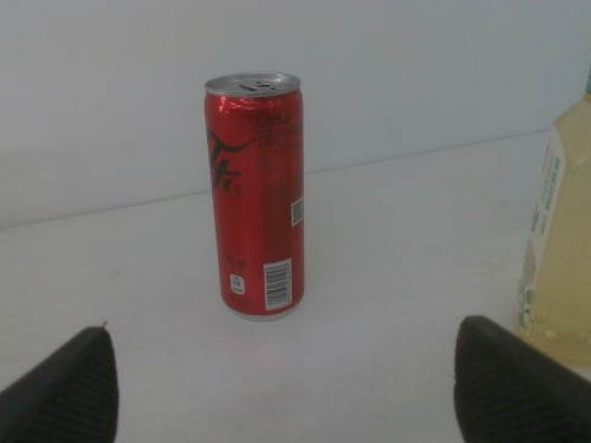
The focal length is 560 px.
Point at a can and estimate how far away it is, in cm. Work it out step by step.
Pixel: (255, 196)
Edge pixels: (212, 196), (303, 195)
Size in pixels = √((303 - 212)² + (196 - 195)²) = 91 px
Real size ≈ 5.3 cm
Depth = focal length · real size / size in pixels = 560 · 5.3 / 91 = 32.6 cm
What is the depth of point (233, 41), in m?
0.482
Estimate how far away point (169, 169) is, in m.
0.521
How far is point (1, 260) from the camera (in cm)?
43.6
